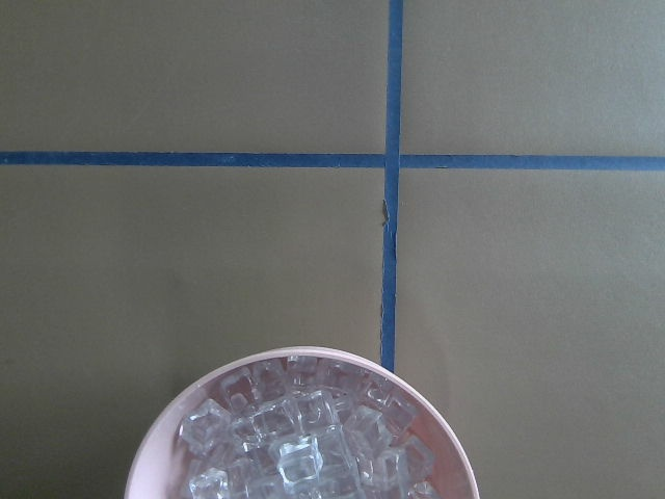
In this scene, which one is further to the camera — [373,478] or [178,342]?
[178,342]

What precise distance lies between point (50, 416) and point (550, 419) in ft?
1.265

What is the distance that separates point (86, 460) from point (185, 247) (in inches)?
7.28

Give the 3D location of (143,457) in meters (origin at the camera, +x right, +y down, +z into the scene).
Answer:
(-0.109, 0.121, 0.275)

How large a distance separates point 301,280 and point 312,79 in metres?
0.149

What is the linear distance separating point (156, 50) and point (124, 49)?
2.4cm

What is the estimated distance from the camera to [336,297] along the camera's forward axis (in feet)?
1.193

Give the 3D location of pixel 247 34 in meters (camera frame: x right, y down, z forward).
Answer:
(-0.064, -0.157, 0.355)

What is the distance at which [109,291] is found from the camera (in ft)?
1.207

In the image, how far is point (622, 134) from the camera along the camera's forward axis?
35.2 cm

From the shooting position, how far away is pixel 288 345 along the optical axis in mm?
366

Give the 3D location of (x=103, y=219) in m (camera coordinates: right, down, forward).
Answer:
(-0.175, -0.021, 0.365)

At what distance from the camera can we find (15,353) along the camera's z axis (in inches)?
14.65

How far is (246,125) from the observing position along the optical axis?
35.9 centimetres

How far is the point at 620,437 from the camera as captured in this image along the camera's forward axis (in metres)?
0.364

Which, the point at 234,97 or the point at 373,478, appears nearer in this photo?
the point at 373,478

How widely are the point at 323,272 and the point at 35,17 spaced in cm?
28.9

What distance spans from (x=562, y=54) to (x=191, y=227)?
0.302 metres

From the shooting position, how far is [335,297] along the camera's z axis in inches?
14.32

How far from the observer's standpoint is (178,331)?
0.368 meters
